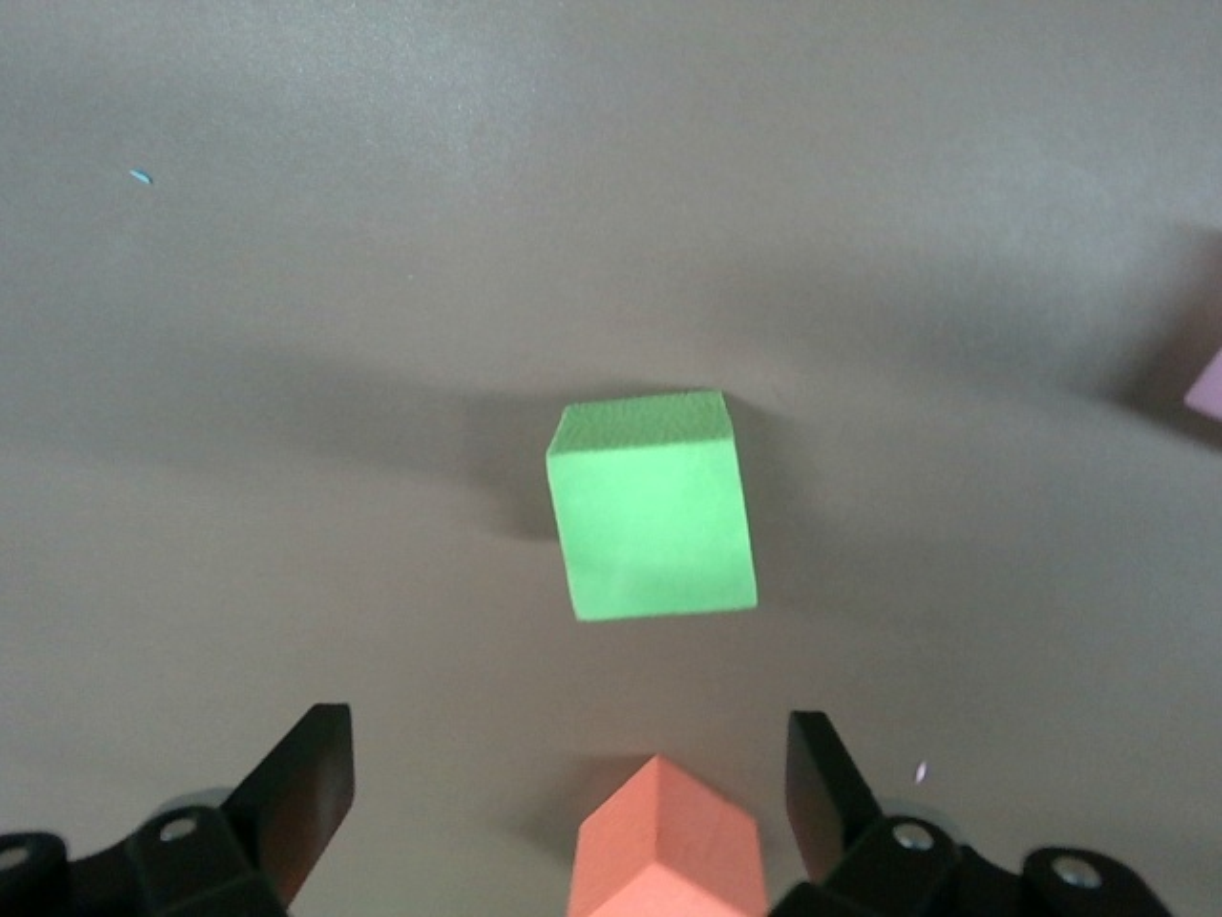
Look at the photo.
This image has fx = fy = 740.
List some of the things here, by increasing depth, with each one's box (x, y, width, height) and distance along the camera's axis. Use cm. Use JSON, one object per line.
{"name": "green foam block", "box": [546, 392, 212, 229], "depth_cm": 23.2}
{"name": "orange foam block", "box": [567, 757, 201, 160], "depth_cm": 30.2}

